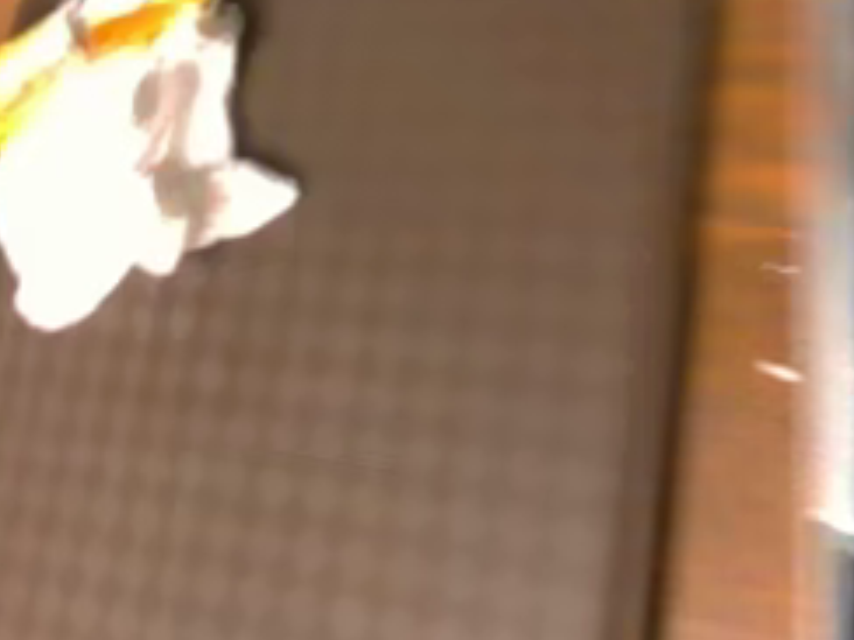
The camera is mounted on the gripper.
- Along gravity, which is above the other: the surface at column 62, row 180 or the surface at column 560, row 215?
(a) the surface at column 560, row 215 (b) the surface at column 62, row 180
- b
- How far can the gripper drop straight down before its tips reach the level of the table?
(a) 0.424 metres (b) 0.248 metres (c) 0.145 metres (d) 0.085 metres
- b
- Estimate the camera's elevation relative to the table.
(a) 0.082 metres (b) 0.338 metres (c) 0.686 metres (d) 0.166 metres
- b
